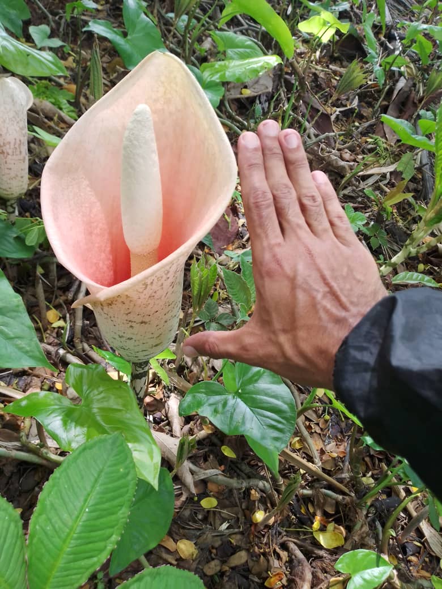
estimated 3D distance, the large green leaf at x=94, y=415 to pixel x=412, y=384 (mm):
225
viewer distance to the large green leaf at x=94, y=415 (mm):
462
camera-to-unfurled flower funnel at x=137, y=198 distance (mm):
425
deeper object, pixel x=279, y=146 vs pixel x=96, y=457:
pixel x=279, y=146
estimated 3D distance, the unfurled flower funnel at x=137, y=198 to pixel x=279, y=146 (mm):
137
